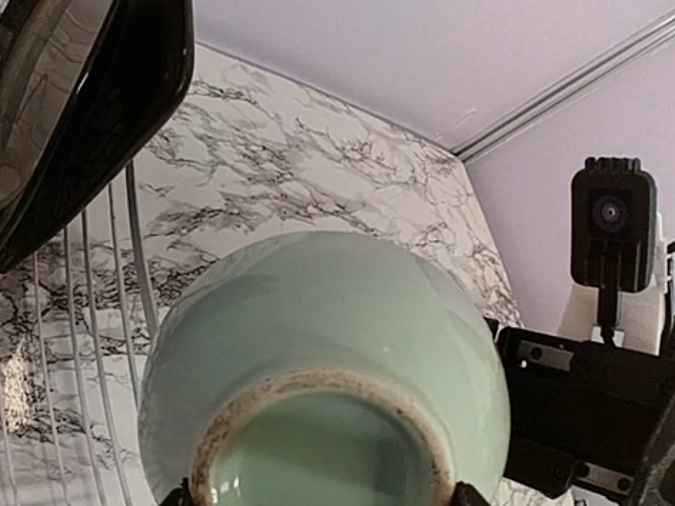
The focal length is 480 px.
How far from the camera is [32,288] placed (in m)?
0.274

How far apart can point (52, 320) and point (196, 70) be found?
1.064 feet

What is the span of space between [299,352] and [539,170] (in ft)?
2.905

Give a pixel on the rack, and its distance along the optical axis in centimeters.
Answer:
(23,395), 24.2 centimeters

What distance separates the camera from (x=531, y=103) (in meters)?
0.851

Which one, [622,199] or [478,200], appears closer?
[622,199]

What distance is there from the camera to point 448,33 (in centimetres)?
63.6

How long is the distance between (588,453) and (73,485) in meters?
0.280

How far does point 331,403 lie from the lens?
0.283 feet

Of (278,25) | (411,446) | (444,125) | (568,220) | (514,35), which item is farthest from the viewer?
(444,125)

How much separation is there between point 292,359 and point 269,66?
0.570 metres

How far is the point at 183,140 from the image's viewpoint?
1.413ft

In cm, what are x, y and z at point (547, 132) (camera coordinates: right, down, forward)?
(40.7, -23.4, 85.9)

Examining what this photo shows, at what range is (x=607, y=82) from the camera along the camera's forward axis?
0.774 meters

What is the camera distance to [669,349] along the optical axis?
0.211 m

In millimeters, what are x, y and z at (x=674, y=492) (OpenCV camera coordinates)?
(121, 84, 128)

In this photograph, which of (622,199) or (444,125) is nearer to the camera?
(622,199)

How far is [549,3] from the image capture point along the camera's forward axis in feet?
1.998
